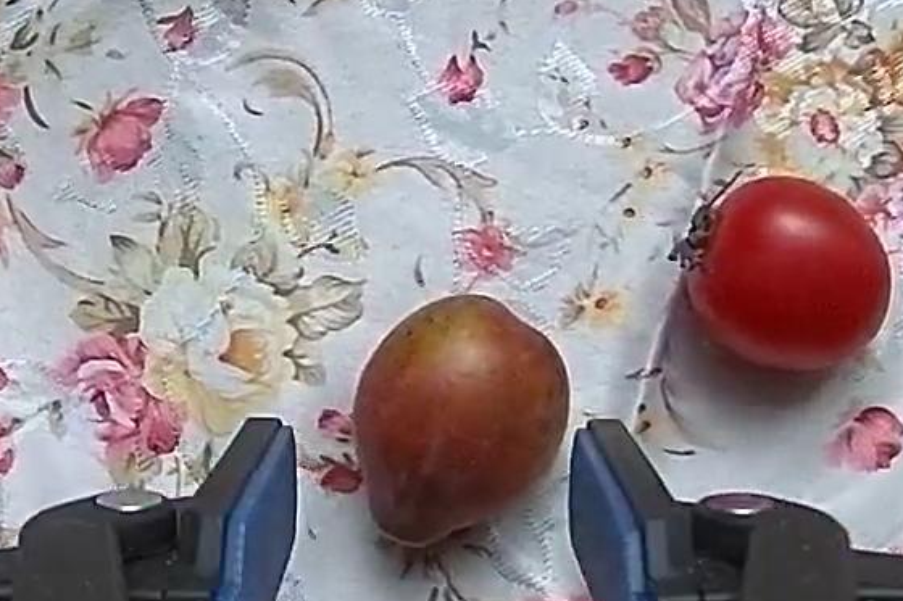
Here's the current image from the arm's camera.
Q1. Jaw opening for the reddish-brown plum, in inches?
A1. around 1.5 in

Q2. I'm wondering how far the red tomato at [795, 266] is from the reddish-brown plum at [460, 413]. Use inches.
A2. around 2.5 in

